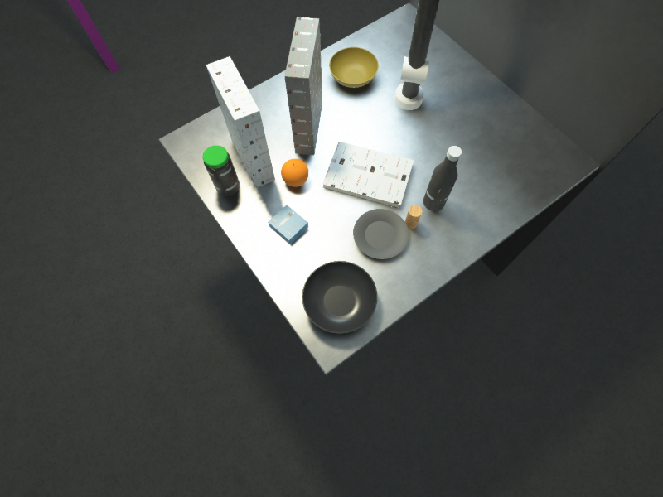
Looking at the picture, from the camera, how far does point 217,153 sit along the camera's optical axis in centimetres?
110.2

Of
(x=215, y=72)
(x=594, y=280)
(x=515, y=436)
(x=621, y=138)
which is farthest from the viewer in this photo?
(x=594, y=280)

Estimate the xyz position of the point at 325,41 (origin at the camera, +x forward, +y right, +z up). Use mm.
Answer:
(2697, -38, 1267)

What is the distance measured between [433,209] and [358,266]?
0.278m

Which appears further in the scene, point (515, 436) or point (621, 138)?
point (515, 436)

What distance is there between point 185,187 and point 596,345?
209.7 cm

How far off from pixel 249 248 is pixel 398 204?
414 millimetres

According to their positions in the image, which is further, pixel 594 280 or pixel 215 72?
pixel 594 280

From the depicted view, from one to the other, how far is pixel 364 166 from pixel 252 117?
371mm

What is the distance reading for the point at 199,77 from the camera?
2589mm

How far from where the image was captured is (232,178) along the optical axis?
116.5cm

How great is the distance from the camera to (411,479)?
5.711 ft

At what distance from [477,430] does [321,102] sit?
143.0 centimetres

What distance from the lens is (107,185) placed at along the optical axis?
229.5 centimetres

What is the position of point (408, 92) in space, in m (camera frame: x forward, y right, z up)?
(1.294, 0.228, 0.459)

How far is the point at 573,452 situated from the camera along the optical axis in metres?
1.775

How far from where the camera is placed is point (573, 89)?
1.193 meters

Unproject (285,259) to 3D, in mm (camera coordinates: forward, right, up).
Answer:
(1147, -120, -29)

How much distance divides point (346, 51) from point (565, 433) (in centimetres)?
170.4

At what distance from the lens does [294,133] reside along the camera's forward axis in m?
1.196

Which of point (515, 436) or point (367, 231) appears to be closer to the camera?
point (367, 231)

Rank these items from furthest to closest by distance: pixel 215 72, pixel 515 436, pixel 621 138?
pixel 515 436, pixel 621 138, pixel 215 72

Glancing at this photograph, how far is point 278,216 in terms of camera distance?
116.7 centimetres
